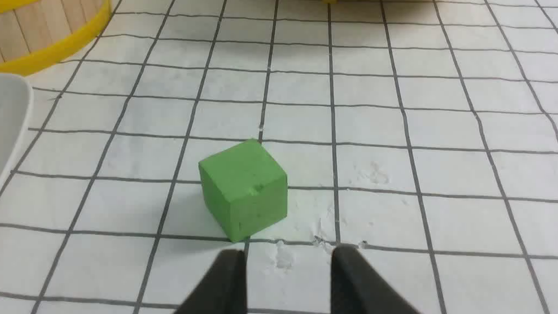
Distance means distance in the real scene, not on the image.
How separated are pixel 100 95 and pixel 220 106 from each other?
87 mm

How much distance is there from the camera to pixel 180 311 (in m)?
0.087

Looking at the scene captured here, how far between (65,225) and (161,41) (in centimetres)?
19.2

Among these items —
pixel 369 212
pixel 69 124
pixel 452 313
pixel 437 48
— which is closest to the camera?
pixel 452 313

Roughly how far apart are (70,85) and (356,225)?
231 mm

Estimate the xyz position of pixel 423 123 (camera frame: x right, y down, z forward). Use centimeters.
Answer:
(9.7, -2.3, 33.4)

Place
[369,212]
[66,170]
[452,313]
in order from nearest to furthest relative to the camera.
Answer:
[452,313] < [369,212] < [66,170]

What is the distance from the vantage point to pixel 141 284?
24.3 centimetres

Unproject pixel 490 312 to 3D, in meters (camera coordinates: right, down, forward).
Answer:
(0.098, 0.072, 0.235)

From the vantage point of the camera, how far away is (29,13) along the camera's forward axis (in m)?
0.346

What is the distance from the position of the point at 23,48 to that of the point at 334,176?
0.243 m

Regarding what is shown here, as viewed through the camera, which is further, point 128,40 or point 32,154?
point 128,40

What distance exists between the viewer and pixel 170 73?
37.3 centimetres

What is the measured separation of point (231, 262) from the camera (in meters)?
0.105

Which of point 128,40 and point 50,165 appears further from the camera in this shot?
point 128,40

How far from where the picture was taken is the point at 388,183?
29.4cm

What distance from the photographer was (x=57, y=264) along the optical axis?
0.250 metres

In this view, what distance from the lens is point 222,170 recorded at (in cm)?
25.0

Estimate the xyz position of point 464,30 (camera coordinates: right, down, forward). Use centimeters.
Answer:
(15.7, -10.7, 42.5)

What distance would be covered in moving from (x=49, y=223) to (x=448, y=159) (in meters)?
0.236

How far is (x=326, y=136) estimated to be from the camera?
323mm

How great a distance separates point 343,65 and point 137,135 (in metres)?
0.166

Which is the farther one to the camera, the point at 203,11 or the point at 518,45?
the point at 203,11
